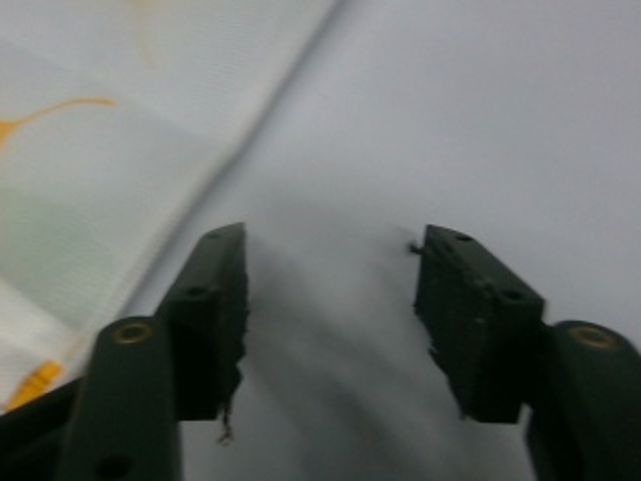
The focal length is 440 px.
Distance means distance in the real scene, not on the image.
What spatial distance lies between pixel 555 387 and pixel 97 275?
4.37 inches

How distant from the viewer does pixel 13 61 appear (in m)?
0.143

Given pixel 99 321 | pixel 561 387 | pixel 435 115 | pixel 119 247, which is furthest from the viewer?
pixel 435 115

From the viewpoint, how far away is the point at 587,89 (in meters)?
0.163

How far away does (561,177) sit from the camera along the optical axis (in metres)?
0.146

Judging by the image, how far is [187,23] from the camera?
15.4cm

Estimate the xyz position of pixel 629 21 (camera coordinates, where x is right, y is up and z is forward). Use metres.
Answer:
(0.122, 0.087, 0.180)

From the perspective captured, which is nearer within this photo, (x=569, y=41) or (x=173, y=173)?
(x=173, y=173)

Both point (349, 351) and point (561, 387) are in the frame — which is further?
point (349, 351)

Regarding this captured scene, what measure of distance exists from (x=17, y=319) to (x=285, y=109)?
0.335ft

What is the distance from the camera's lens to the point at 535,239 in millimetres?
136

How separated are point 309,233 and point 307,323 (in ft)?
0.089

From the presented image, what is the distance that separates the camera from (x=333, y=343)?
11.8cm

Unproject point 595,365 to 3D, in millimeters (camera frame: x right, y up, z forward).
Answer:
(40, -18, 66)

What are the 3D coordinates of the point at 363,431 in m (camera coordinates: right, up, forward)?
(0.011, -0.048, 0.109)

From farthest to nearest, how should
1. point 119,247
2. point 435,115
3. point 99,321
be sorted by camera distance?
point 435,115 → point 119,247 → point 99,321

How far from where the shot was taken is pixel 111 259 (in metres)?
0.120

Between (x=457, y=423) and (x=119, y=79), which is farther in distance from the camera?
(x=119, y=79)

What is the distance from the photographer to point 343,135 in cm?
14.4

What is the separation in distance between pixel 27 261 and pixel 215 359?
8.3 centimetres

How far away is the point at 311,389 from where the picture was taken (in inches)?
4.43

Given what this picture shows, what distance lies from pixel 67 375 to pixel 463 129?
136mm

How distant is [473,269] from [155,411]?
0.059 metres
